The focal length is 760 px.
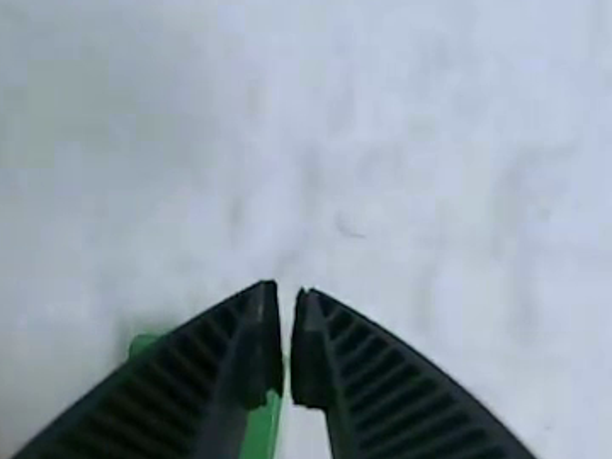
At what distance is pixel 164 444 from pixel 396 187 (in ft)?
0.298

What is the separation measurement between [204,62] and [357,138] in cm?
3.8

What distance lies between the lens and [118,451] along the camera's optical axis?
0.093m

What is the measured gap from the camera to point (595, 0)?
0.522 feet

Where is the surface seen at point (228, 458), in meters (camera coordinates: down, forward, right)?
(0.033, 0.114, -0.011)

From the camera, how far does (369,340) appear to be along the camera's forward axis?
0.115 meters

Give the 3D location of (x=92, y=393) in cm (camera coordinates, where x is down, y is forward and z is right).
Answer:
(2.1, 10.2, -2.8)

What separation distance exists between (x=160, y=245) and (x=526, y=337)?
0.283 feet

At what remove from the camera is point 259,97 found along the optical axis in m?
0.169

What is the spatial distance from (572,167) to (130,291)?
104 millimetres

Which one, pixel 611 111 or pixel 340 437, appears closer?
pixel 340 437

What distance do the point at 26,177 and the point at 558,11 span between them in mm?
124

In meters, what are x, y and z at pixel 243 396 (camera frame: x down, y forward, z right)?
(0.026, 0.119, -0.009)

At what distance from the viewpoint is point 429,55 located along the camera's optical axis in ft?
0.539

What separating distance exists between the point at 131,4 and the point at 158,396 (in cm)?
9.8

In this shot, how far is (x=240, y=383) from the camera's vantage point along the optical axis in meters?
0.117

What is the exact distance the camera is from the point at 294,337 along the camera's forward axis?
12.3 centimetres

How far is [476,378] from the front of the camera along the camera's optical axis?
0.178 metres

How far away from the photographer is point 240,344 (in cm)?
11.6

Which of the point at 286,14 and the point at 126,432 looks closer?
the point at 126,432

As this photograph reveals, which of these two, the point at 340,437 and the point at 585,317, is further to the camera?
the point at 585,317
